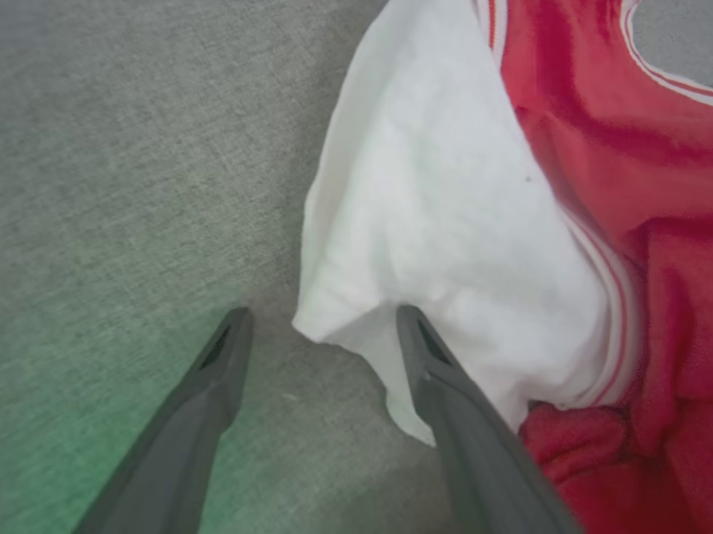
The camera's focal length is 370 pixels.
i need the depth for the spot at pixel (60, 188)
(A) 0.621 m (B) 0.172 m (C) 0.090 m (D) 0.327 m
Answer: (C) 0.090 m
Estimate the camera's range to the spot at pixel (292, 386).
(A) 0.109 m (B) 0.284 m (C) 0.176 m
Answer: (A) 0.109 m
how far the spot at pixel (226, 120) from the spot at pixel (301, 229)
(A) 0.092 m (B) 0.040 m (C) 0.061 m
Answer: (B) 0.040 m
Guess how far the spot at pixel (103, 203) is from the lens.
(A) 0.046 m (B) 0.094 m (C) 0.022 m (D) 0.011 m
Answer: (B) 0.094 m
